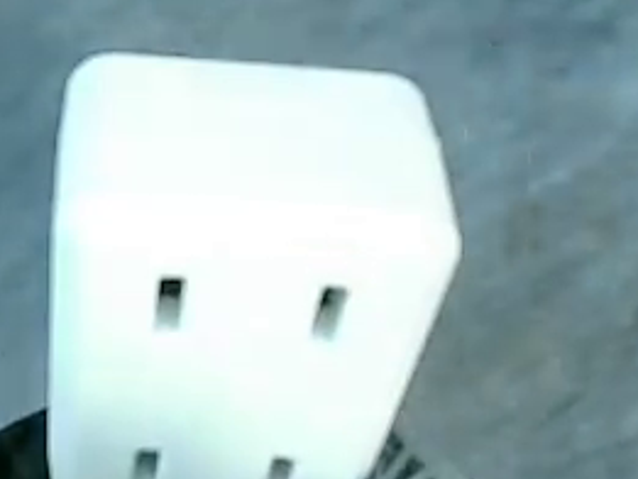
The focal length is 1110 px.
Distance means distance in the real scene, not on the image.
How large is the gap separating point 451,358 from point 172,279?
0.250ft

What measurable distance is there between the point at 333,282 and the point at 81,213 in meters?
0.021

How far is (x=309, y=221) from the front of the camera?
88 millimetres

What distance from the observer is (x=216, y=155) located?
0.091 metres

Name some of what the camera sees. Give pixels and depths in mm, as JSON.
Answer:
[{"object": "socket", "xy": [245, 294], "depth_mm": 92}]

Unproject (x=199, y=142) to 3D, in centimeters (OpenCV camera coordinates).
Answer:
(-1.0, -0.8, 9.1)

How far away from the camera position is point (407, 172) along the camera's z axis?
0.094 m

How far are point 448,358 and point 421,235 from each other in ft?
0.245

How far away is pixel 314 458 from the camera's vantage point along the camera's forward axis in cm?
10.7

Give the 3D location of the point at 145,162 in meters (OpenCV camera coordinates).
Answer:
(-0.014, -0.006, 0.089)

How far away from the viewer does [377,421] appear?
0.104 m

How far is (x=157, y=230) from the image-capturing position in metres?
0.087

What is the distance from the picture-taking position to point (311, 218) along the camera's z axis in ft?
0.290

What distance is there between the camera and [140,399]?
0.101 metres
